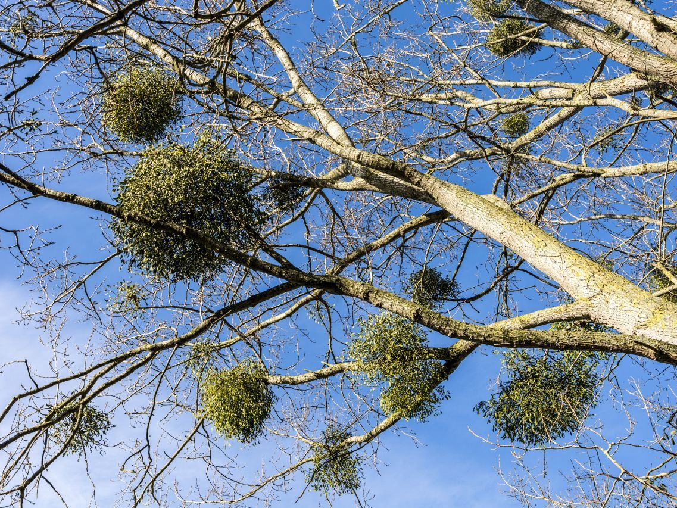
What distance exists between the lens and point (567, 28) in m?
6.08

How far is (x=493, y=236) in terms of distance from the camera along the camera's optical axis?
4968 mm

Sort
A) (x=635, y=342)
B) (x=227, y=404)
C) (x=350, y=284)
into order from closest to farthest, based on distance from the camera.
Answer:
(x=635, y=342), (x=350, y=284), (x=227, y=404)

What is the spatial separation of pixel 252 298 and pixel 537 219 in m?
3.65

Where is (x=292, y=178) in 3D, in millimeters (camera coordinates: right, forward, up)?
(-446, 6128, 720)

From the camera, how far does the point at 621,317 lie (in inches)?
165

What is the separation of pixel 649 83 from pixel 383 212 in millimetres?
3375

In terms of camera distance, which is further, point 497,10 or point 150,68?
point 497,10

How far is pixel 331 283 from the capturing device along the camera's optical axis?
4.51m

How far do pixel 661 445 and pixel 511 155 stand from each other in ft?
8.94

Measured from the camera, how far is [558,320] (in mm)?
4598

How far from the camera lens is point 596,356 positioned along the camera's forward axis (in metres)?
5.59

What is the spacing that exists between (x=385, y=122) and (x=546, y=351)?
9.18 ft

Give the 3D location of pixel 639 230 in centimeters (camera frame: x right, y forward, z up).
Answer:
(300, 635, 24)

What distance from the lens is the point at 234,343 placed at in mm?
5761

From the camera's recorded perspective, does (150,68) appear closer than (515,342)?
No

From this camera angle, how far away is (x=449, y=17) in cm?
686

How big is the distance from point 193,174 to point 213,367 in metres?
1.82

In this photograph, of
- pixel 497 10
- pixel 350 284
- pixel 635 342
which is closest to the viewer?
pixel 635 342

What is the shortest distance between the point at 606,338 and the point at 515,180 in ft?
10.8

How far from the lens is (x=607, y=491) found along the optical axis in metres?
4.56

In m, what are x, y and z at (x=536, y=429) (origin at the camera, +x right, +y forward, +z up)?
(1.77, 5.71, -1.58)

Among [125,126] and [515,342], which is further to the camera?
[125,126]
